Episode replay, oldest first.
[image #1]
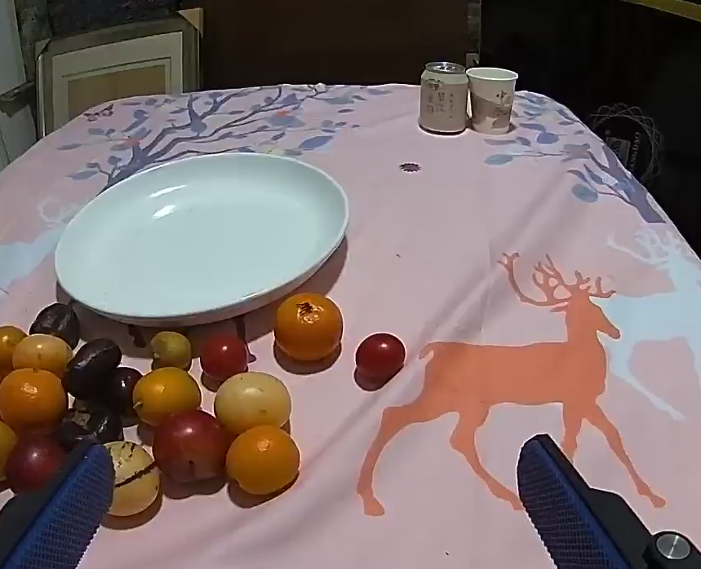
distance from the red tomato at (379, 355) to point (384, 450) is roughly 6 centimetres
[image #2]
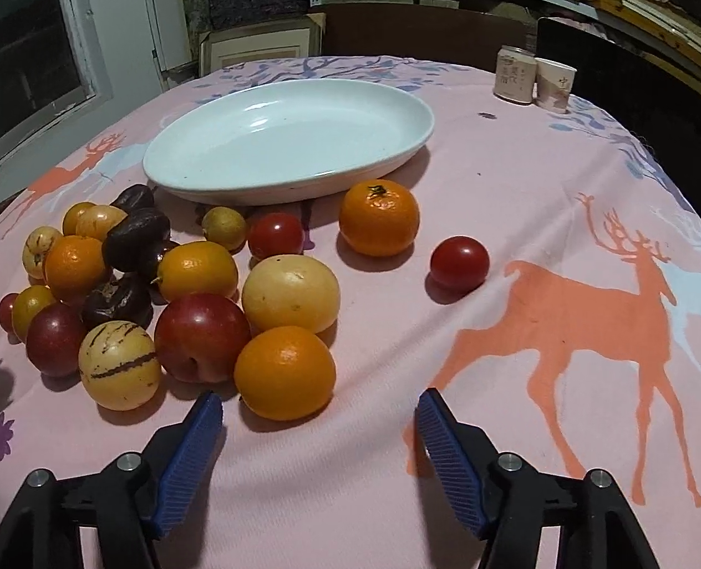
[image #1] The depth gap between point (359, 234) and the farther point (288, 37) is 97 centimetres.
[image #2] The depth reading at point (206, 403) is 10 centimetres.
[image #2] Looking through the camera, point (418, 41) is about 111 centimetres away.
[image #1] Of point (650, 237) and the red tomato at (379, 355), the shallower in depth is the red tomato at (379, 355).
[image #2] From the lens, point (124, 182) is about 28 centimetres away.
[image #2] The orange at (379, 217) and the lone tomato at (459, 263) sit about 5 centimetres from each other.
